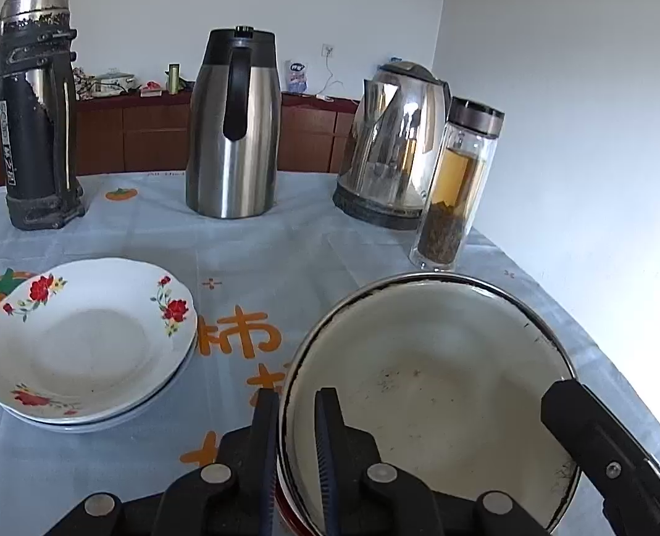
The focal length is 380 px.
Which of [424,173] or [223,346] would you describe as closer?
[223,346]

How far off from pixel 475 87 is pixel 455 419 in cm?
246.1

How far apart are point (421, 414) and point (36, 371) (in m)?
0.261

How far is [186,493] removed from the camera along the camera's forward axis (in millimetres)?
63

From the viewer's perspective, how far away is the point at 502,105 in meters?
1.897

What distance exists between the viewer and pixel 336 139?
2.214 meters

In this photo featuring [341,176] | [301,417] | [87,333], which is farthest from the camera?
[341,176]

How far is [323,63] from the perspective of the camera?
228.3cm

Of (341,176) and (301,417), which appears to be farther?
(341,176)

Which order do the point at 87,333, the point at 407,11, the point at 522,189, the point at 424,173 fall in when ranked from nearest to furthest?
the point at 87,333
the point at 424,173
the point at 522,189
the point at 407,11

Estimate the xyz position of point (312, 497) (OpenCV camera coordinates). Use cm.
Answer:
(-0.4, 6.9, 9.9)

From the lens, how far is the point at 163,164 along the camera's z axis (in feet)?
6.478

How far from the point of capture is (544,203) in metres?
1.698

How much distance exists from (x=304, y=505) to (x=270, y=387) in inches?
7.30

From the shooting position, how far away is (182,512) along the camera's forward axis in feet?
0.187

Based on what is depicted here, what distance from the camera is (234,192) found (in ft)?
1.591

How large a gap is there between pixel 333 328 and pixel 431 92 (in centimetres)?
48.6

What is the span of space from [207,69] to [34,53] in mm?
229

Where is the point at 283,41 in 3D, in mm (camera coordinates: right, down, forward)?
(-260, -1475, 2132)

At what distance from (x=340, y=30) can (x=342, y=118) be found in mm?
696

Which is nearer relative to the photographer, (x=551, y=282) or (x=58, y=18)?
(x=58, y=18)

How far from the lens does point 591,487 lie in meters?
0.223

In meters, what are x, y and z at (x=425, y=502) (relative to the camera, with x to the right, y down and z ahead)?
(0.020, 0.046, 0.064)
